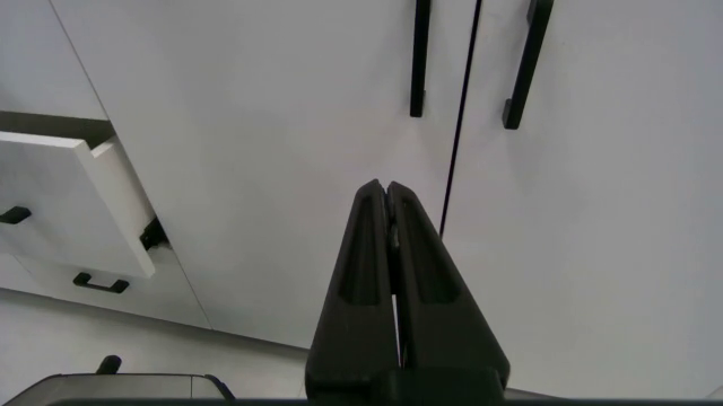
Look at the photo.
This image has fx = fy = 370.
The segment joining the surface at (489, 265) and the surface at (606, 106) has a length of 21.0 cm.
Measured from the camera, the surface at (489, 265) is 43.0 cm away.
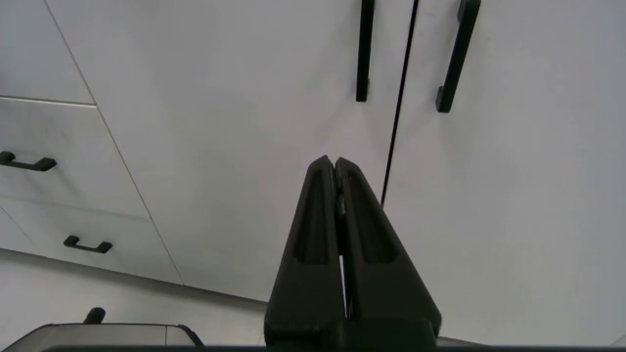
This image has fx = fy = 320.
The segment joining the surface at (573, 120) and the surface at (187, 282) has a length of 70.4 cm.
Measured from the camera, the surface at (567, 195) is 34.7 cm away.
